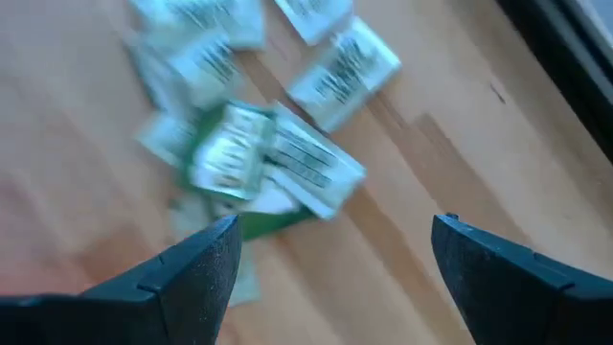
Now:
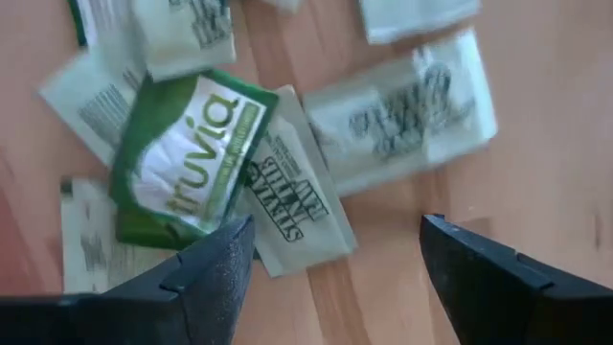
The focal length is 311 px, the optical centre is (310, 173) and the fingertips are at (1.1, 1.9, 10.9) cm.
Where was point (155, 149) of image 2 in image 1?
[208, 150]
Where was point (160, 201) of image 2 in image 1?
[213, 182]
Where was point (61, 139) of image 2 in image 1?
[156, 169]
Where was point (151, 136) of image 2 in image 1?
[203, 144]
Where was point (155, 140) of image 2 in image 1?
[206, 145]
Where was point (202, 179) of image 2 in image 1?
[240, 163]
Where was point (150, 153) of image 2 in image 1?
[205, 153]
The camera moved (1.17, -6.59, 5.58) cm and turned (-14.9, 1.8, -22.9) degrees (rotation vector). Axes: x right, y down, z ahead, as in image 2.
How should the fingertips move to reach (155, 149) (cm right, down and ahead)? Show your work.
In image 1: (208, 150)
Lens distortion: small
Without the rotation = (208, 150) rotated by (14.9, -1.8, 22.9) degrees = (225, 22)
Shift in y = 22 − 149 = -127 px
Pixels from centre = 22 − 173 = -151 px
Depth = (focal length × move down − pixels from centre × move ahead) ÷ shift = (311 × (-6.59) − (-151) × 5.58) ÷ (-127) = (-2049.49 − (-842.58)) ÷ (-127) = -1206.91 ÷ (-127) = 9.5 cm
Right of the camera = (x − centre x) × depth ÷ focal length = (155 − 310) × 9.5 ÷ 311 = -4.7 cm
Down from the camera = (y − centre y) × depth ÷ focal length = (149 − 173) × 9.5 ÷ 311 = -0.7 cm
From the fingertips = (right, down, depth) − fingertips = (-4.7, -0.7, 9.5) − (1.1, 1.9, 10.9) = (-5.8, -2.6, -1.4) cm
Between the fingers? no
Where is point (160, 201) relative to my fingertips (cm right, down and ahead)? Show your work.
In image 1: (213, 182)
Lens distortion: small
Without the rotation = (213, 182) rotated by (14.9, -1.8, 22.9) degrees = (219, 58)
Shift in y = 58 − 201 = -143 px
Pixels from centre = 58 − 173 = -115 px
Depth = (focal length × move down − pixels from centre × move ahead) ÷ shift = (311 × (-6.59) − (-115) × 5.58) ÷ (-143) = (-2049.49 − (-641.7)) ÷ (-143) = -1407.79 ÷ (-143) = 9.8 cm
Right of the camera = (x − centre x) × depth ÷ focal length = (160 − 310) × 9.8 ÷ 311 = -4.7 cm
Down from the camera = (y − centre y) × depth ÷ focal length = (201 − 173) × 9.8 ÷ 311 = 0.9 cm
From the fingertips = (right, down, depth) − fingertips = (-4.7, 0.9, 9.8) − (1.1, 1.9, 10.9) = (-5.8, -1.0, -1.1) cm
Between the fingers? no
